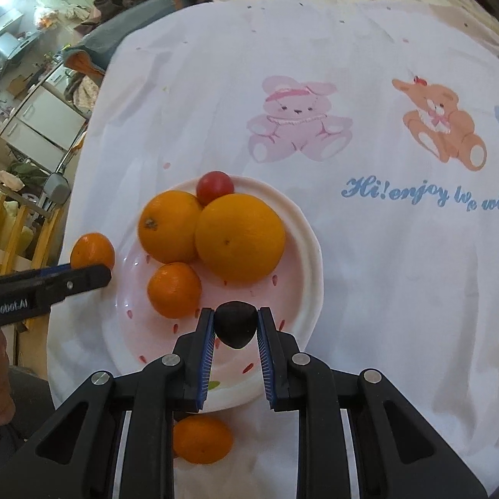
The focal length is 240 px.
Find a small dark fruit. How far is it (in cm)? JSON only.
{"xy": [236, 323], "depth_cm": 10.9}
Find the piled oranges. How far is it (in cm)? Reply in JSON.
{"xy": [240, 236], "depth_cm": 14.6}
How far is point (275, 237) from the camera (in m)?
0.15
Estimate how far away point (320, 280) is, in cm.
14.3
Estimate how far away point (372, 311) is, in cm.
13.4
